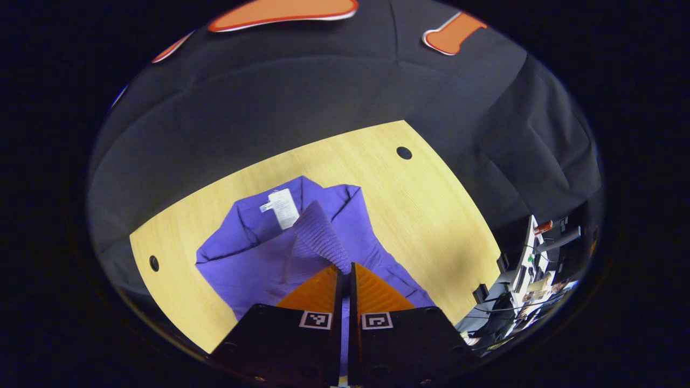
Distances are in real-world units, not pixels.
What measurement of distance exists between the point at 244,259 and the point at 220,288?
11.4 centimetres

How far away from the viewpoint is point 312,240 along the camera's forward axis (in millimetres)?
146

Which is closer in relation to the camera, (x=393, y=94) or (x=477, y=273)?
(x=393, y=94)

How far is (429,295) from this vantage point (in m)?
0.353

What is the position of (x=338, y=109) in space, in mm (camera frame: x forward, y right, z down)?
(349, -13, -236)

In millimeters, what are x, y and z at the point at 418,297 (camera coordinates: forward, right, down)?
(343, 188, 283)

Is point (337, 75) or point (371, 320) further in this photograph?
point (337, 75)

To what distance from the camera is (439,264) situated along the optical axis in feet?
1.292

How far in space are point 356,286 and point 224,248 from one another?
1.190 ft

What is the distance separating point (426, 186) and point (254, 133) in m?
0.491

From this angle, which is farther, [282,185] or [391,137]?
[391,137]

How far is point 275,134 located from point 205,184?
254 mm

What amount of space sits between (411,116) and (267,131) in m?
0.539

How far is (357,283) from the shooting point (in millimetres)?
107

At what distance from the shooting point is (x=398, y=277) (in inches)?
14.02

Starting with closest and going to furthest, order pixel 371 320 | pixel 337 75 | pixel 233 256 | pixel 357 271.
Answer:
pixel 371 320 < pixel 357 271 < pixel 337 75 < pixel 233 256

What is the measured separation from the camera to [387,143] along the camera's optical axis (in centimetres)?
53.8

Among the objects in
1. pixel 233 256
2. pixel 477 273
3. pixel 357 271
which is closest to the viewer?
pixel 357 271

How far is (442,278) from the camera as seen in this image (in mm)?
379

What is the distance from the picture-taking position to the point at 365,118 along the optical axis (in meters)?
0.470

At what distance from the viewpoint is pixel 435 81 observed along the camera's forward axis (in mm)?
310

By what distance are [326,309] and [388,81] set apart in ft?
1.375

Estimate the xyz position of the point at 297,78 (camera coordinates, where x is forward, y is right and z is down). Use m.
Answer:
(0.192, -0.070, -0.206)
